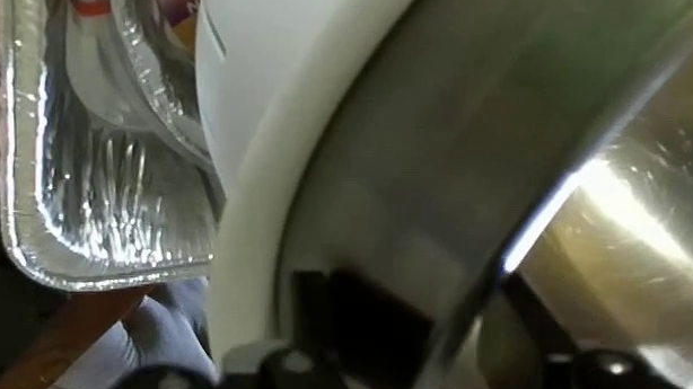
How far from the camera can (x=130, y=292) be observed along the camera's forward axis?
408 millimetres

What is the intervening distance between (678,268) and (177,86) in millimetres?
179

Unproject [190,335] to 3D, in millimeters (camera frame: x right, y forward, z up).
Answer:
(-222, 1148, -200)

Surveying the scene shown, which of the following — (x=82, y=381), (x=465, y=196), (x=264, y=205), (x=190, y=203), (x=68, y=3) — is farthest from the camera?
(x=82, y=381)

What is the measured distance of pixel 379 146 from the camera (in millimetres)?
151

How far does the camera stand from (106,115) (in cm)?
32.4

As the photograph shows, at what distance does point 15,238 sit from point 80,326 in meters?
0.139

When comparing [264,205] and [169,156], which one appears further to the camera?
[169,156]

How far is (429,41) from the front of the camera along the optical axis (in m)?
0.147

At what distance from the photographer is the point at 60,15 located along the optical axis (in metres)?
0.257

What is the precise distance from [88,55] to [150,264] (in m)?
0.087

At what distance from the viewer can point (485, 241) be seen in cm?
13.5

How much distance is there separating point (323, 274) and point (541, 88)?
5.4 centimetres

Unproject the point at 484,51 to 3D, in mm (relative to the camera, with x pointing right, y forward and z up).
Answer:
(22, 140, 23)

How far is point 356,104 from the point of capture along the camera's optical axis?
0.511 ft

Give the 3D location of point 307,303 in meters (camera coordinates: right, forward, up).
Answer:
(-0.007, 0.149, -0.020)

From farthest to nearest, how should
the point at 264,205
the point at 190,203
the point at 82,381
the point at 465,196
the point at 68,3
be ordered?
the point at 82,381 > the point at 190,203 > the point at 68,3 > the point at 264,205 > the point at 465,196

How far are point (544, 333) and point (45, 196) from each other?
0.196 meters

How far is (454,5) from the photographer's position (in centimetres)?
14.5

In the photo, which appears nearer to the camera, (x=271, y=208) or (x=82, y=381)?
(x=271, y=208)

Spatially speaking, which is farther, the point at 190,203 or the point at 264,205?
the point at 190,203

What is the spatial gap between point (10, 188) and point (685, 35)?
0.215 m

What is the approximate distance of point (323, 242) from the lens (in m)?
0.161
